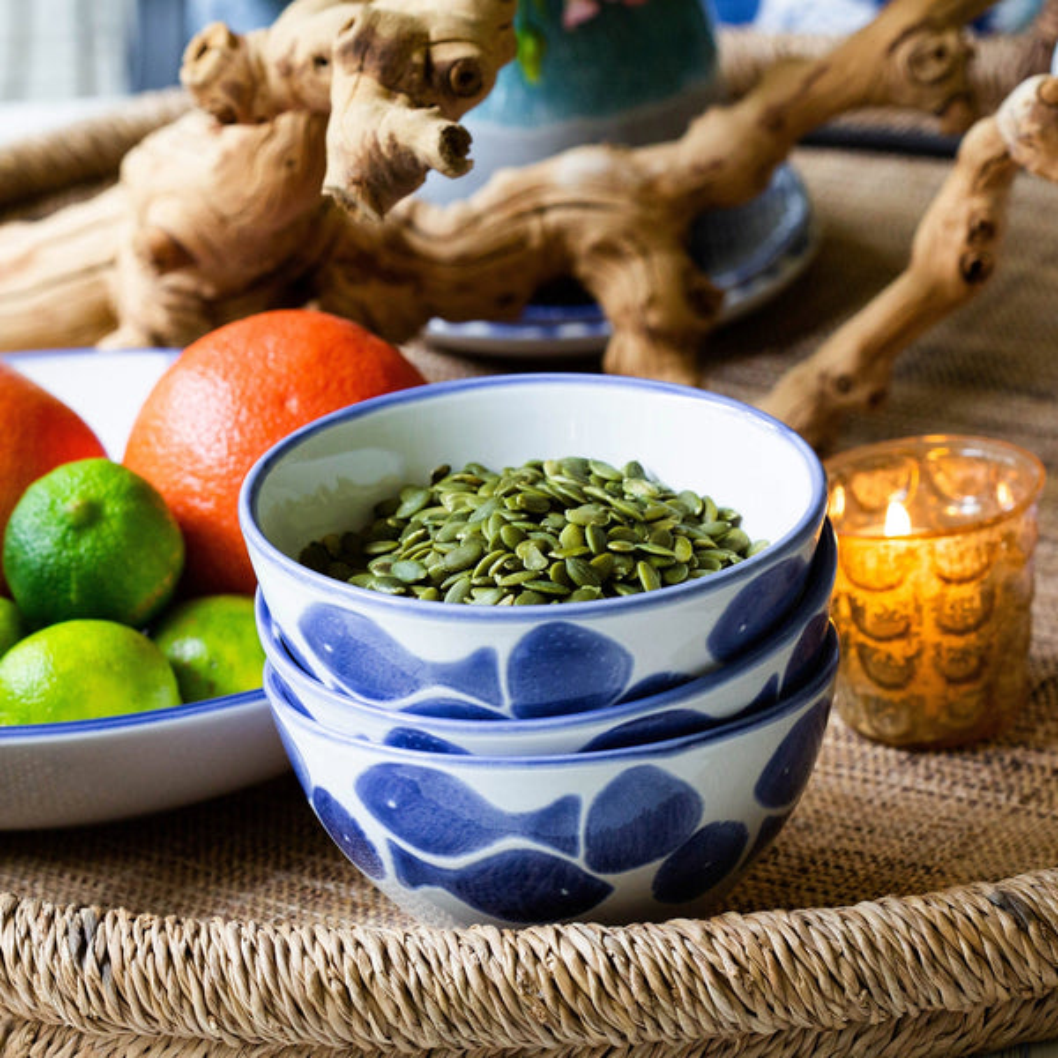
### What is the maximum extent of the textured glass holder at x=933, y=588? (in centimetres) Digits only.
9.4

### What is the maximum extent of the pile of pumpkin seeds at x=536, y=535? (in centimetres) Digits only.
12.3

### What is the maximum extent of the blue and white ceramic bowl at x=531, y=633? (in centimetres) Digits only.
14.5

### What is the maximum extent of the white ceramic platter at x=716, y=249? (in centimetres) Digits only.
16.7

### Could you tell me the width of the textured glass holder at x=933, y=588? (in centimetres) Digits only.
5.9

### Planning a pinch grasp: is the stacked ceramic bowl at x=547, y=686 narrower than the 9.3cm finger gap? (yes/no)
No.

### nearer the camera? the blue and white ceramic bowl at x=531, y=633 or the citrus fruit at x=247, y=418
blue and white ceramic bowl

